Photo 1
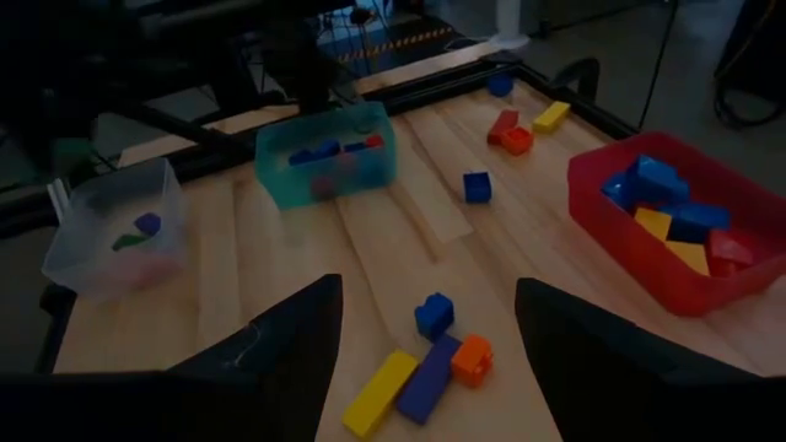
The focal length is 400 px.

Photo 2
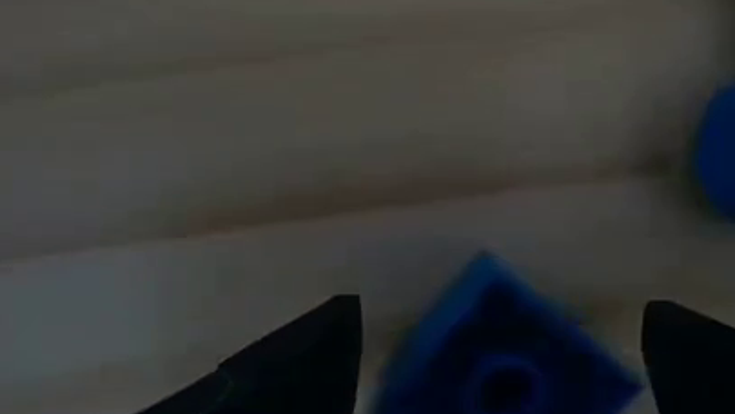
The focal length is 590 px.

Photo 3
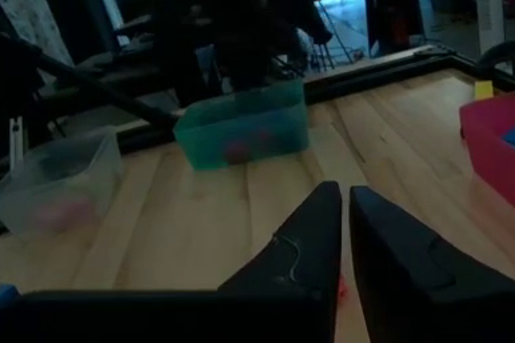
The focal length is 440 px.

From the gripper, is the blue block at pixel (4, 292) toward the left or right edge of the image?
left
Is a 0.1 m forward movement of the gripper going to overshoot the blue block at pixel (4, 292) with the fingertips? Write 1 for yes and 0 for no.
0
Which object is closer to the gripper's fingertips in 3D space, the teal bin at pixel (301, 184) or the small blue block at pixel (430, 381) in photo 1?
the small blue block
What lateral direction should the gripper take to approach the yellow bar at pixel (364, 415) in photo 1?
left
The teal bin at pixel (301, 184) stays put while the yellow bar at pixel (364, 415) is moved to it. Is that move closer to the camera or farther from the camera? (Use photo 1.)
farther
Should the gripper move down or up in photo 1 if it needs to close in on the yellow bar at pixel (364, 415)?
down
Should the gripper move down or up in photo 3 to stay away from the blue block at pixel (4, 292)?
up
